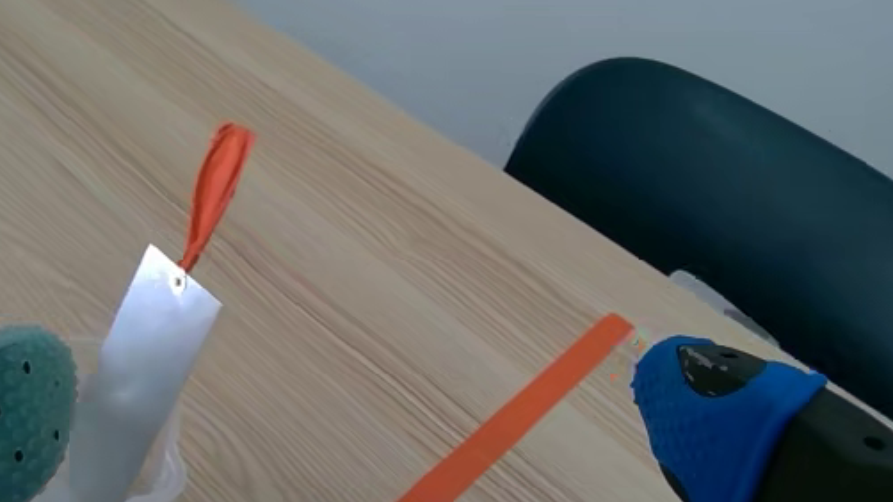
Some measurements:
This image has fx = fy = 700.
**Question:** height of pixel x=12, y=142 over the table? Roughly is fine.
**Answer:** approx. 0 centimetres

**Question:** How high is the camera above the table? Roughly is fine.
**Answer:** approx. 32 centimetres

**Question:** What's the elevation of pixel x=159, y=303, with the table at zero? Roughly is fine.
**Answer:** approx. 11 centimetres

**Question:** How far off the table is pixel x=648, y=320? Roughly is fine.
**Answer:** approx. 0 centimetres

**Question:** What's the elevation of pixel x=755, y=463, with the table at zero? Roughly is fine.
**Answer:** approx. 25 centimetres

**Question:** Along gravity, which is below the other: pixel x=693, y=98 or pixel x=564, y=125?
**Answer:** pixel x=564, y=125

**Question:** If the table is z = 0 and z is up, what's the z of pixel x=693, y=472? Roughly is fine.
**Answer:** approx. 24 centimetres

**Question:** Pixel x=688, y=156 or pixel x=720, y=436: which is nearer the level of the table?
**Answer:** pixel x=688, y=156

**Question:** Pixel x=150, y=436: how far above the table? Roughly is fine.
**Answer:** approx. 8 centimetres

